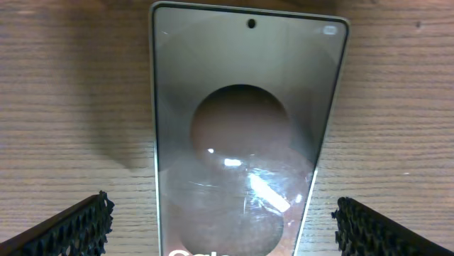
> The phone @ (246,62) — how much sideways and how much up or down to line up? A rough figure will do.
Right by 8 millimeters, then up by 55 millimeters.
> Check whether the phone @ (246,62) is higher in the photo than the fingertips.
Yes.
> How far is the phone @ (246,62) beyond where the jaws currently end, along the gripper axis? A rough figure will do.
26 millimeters.
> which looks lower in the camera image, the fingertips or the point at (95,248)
The point at (95,248).
